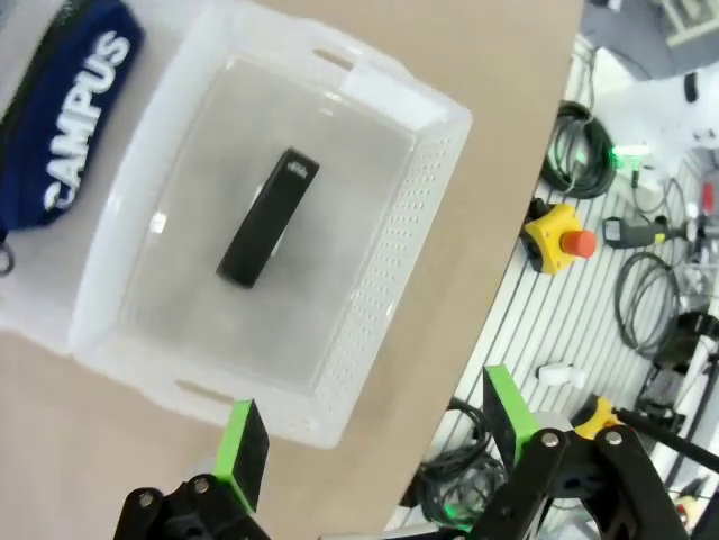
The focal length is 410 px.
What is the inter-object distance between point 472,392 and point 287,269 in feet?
1.21

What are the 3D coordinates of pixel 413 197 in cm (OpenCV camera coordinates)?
(4.3, -6.4, 32.7)

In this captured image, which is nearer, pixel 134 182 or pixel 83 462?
pixel 134 182

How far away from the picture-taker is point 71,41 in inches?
7.65

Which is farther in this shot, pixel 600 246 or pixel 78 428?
pixel 600 246

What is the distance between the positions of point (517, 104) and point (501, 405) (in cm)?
37.0

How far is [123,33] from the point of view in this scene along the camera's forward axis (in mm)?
236

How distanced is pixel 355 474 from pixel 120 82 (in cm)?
43.3

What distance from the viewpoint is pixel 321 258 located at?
353mm

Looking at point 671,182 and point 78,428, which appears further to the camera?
point 671,182

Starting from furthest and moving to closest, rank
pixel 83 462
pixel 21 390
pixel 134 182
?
pixel 83 462 → pixel 21 390 → pixel 134 182

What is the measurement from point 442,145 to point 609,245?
0.46 metres

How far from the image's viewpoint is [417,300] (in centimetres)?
38.5

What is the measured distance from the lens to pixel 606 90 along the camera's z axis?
0.54 meters

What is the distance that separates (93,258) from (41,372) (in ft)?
0.56

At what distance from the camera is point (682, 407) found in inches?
25.43

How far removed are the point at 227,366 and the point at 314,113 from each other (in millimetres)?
233

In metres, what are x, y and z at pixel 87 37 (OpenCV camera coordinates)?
(-0.194, -0.169, 0.206)

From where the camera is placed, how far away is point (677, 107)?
15.64 inches

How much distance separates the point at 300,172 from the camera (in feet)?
0.98

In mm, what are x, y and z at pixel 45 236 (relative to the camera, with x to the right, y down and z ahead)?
(-277, -35, 282)

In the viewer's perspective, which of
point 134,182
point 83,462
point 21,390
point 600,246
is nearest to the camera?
point 134,182

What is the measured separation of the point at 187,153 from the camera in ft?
1.01
